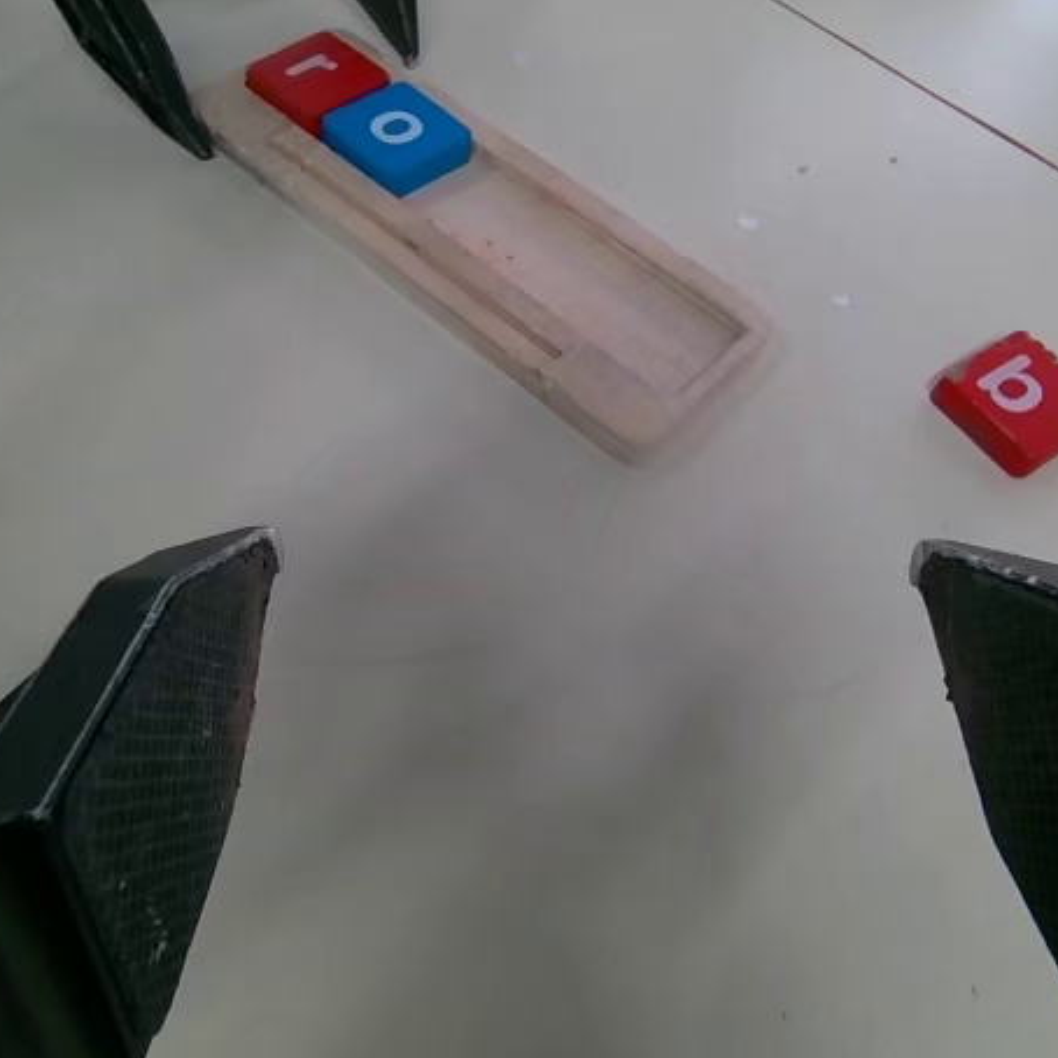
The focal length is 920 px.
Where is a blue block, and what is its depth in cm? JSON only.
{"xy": [390, 133], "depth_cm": 24.0}
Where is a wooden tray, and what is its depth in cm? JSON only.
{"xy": [609, 325], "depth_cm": 21.9}
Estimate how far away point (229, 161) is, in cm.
23.8
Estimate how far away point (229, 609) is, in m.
0.088
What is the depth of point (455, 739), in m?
0.160
